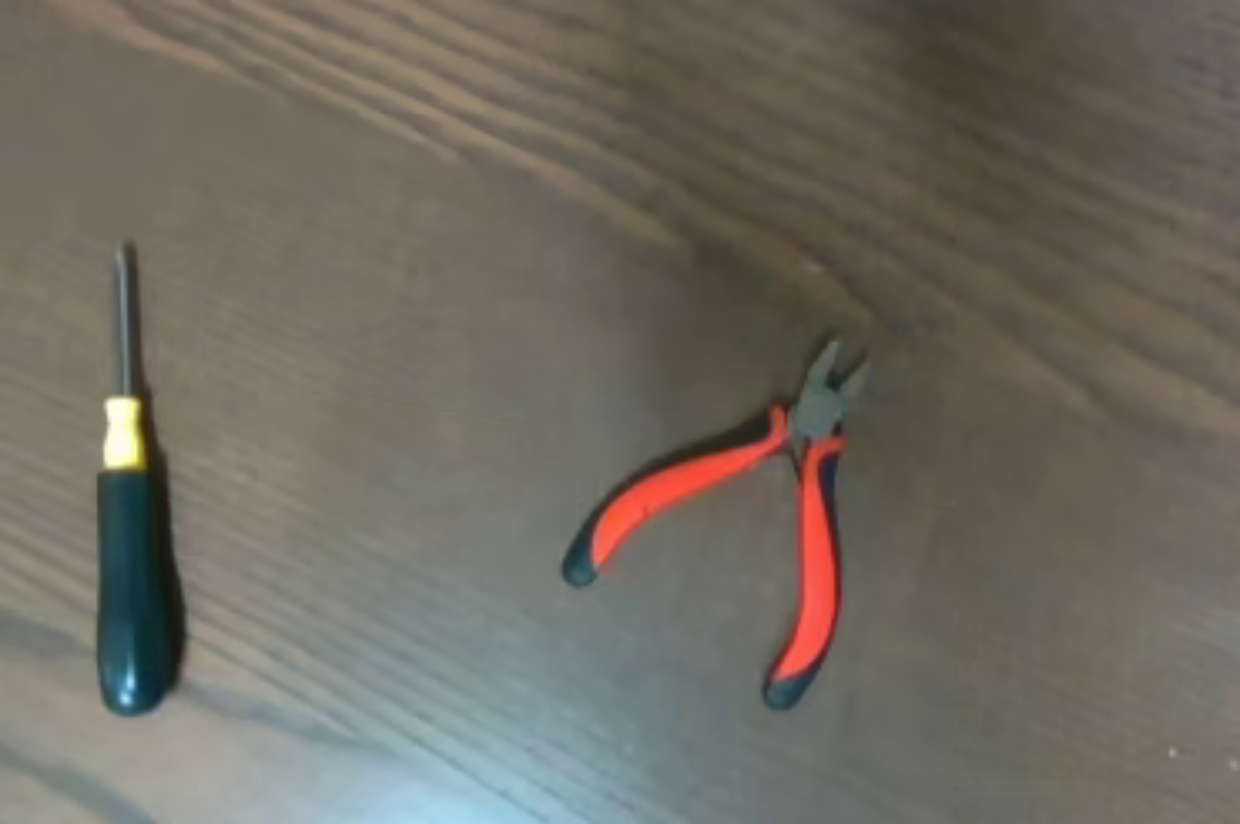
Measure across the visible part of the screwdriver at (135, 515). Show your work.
Real span ~ 15.1 cm
Opposite edges: (135, 252), (135, 715)
Span in the image = 715 - 252 = 463 px
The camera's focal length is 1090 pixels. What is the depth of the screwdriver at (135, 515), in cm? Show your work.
Depth = focal length * real span / span in the image = 1090 * 15.1 / 463 = 35.5 cm
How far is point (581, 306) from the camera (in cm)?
34.2
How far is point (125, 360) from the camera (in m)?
0.352
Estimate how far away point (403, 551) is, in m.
0.345
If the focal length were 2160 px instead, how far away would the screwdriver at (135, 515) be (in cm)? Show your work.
Depth = focal length * real span / span in the image = 2160 * 15.1 / 463 = 70.4 cm
